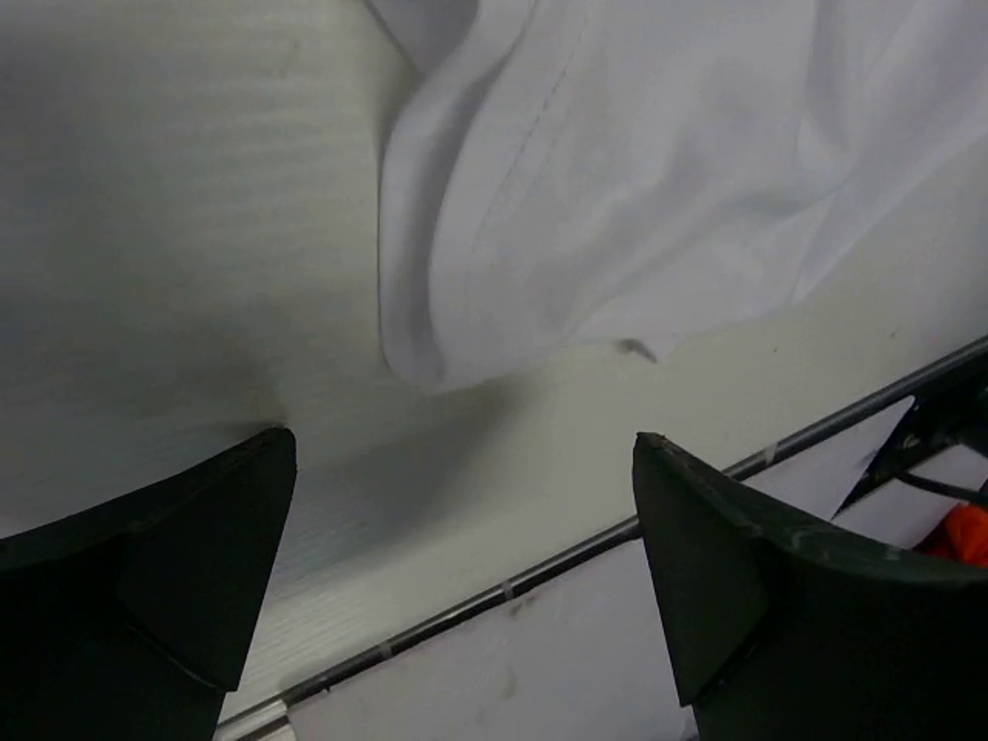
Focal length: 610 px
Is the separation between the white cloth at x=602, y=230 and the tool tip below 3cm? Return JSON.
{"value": false}
